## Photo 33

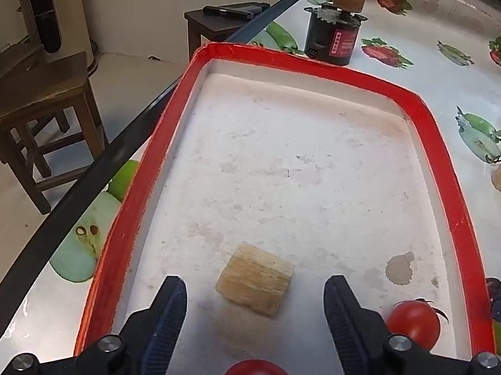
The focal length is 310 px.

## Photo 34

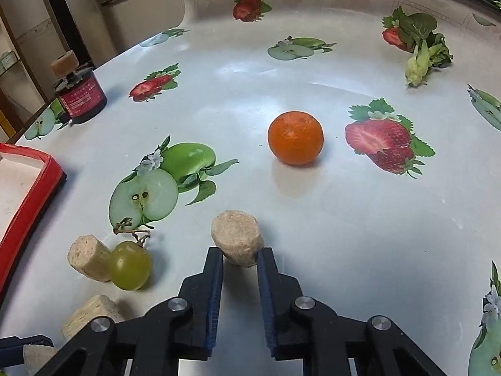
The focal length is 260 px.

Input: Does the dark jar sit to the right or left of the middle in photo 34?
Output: Left
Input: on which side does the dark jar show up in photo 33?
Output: Right
